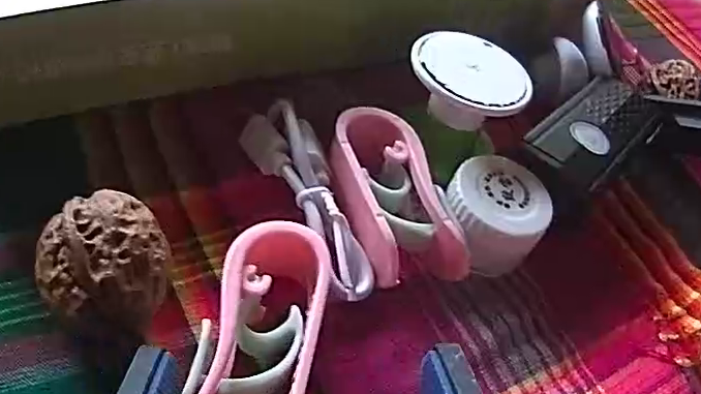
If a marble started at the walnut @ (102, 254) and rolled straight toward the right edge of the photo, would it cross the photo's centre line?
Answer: yes
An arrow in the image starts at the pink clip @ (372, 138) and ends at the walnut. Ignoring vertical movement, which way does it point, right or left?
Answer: left
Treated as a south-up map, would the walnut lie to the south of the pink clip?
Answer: no
